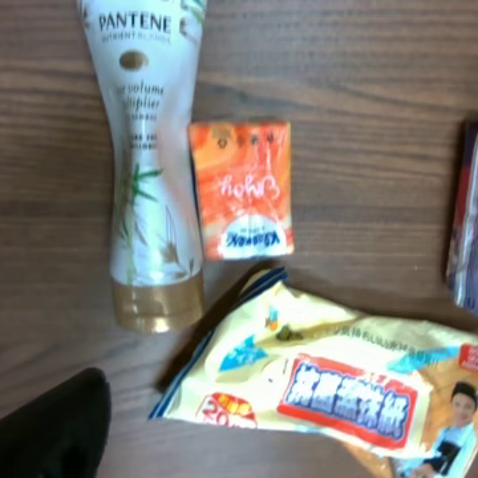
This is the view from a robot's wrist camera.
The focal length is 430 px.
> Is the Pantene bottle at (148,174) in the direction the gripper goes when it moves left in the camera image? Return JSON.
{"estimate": "yes"}
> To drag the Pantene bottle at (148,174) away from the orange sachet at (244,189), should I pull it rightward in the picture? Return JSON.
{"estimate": "no"}
